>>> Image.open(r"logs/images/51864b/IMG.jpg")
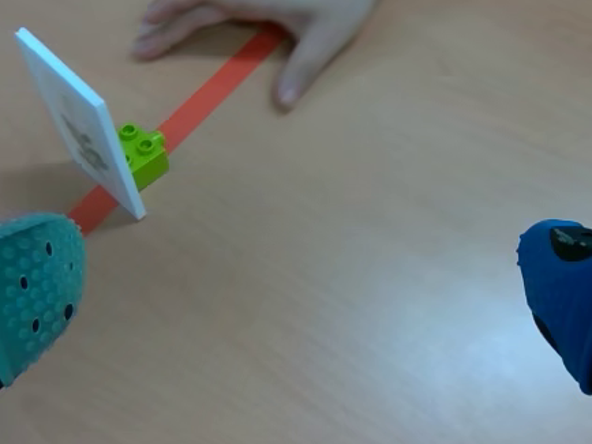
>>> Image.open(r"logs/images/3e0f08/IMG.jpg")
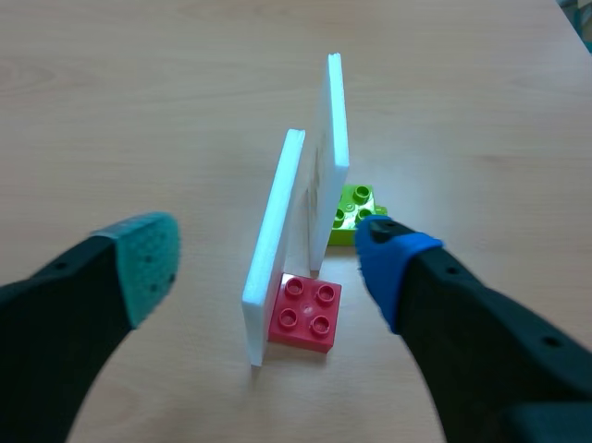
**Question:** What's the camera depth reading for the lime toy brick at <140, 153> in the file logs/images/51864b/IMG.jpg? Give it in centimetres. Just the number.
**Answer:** 33.0

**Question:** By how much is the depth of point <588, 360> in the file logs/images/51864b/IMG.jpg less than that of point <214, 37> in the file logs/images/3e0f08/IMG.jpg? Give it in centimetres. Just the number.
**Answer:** 24.4

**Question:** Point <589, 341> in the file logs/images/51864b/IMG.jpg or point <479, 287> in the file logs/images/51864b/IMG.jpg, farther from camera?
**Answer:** point <479, 287> in the file logs/images/51864b/IMG.jpg

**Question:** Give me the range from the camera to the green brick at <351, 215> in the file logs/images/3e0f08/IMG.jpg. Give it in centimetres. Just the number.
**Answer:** 21.6

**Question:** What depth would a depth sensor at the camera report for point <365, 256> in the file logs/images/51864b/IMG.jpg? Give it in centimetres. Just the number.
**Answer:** 32.3

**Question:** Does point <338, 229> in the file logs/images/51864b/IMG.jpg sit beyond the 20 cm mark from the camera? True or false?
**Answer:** true

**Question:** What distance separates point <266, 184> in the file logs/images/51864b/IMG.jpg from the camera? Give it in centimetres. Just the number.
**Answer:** 34.7

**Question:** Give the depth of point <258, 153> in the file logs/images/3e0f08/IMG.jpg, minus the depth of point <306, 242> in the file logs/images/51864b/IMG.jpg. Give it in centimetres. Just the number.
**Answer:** -6.3

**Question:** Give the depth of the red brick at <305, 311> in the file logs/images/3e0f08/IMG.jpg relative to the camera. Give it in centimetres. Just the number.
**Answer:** 18.4

